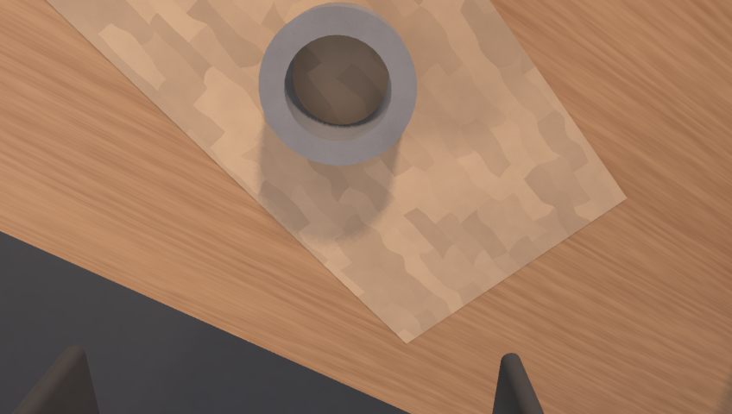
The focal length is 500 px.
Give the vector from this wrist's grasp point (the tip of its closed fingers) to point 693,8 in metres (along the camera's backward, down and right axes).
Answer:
(-0.289, -0.184, 0.260)

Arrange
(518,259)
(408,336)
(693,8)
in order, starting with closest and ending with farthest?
(693,8), (518,259), (408,336)

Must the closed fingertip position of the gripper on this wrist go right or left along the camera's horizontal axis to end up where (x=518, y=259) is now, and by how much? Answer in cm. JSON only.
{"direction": "right", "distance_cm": 15.6}

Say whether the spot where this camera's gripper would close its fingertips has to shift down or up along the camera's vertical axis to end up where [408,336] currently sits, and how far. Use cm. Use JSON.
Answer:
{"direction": "down", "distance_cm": 9.8}

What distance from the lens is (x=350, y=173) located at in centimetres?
43.3

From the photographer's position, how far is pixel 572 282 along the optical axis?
1.588 ft

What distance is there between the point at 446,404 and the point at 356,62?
0.379 metres

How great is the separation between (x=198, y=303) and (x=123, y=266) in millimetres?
77

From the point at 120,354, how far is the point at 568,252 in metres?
1.637

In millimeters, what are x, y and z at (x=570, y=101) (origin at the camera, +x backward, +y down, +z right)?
(-409, -86, 166)

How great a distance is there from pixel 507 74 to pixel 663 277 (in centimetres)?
25.9

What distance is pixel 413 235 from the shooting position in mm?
460

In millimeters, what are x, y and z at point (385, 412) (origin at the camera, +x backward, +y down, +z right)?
(-1801, 739, 70)

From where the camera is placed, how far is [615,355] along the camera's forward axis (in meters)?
0.524

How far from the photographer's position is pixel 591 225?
0.458 m

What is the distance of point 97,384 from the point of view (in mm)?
1734

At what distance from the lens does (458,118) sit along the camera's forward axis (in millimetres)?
413

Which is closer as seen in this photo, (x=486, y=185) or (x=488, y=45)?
(x=488, y=45)

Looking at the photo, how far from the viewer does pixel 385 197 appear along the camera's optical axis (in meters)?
0.443

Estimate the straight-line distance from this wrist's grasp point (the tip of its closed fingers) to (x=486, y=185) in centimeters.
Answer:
37.2

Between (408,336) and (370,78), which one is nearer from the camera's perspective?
(370,78)

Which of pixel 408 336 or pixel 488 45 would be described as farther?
pixel 408 336

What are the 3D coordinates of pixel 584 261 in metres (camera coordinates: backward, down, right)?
(-0.474, 0.052, 0.207)

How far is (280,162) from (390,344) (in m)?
0.222

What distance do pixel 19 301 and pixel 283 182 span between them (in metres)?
1.570

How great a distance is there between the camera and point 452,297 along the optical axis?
1.606 feet

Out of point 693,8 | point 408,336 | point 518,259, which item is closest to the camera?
point 693,8
